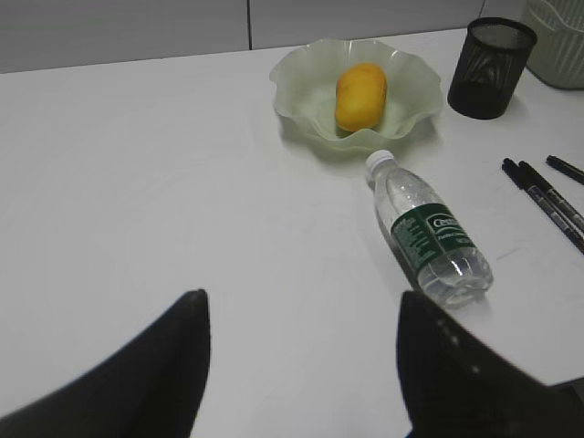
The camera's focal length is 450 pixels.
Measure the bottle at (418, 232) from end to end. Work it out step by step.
True size ≈ 17.6 cm
Edge pixels: (366, 162), (471, 302)
Size in pixels = √((471 - 366)² + (302 - 162)²) = 175 px
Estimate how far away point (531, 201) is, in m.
0.489
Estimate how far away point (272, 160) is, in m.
0.527
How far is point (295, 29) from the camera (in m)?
0.702
